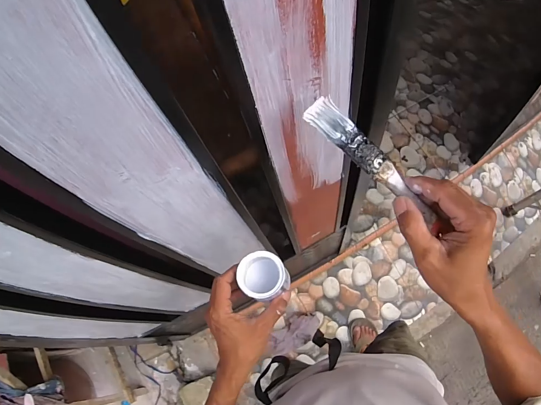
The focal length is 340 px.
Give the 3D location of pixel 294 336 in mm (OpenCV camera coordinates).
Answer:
(88, 524, 1238)

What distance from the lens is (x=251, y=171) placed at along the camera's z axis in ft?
1.627

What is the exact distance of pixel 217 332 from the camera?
379mm

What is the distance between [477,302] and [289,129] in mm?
242

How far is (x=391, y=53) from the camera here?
304 millimetres

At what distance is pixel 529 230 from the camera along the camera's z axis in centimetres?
125.3

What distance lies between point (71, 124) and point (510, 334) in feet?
1.335

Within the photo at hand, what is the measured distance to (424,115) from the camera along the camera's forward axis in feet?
4.745

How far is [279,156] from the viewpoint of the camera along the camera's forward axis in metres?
0.371

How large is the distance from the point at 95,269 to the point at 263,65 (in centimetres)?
32.1

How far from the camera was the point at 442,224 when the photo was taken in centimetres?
26.0

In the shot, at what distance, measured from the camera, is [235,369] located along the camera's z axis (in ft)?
1.202

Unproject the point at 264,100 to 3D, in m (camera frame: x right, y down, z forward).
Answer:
(-0.005, -0.085, 0.273)

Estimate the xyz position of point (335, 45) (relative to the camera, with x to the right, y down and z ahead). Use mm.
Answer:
(53, -129, 251)

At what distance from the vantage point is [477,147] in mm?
1329
